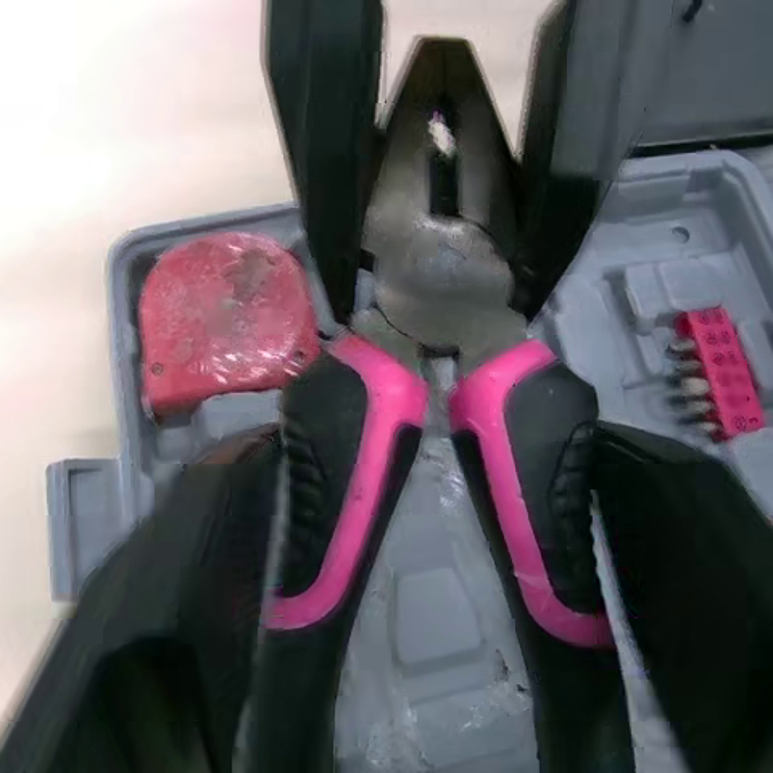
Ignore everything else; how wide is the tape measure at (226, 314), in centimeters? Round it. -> 6
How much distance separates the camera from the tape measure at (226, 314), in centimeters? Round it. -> 22
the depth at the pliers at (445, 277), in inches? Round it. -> 4
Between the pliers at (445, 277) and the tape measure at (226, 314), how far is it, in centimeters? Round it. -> 14
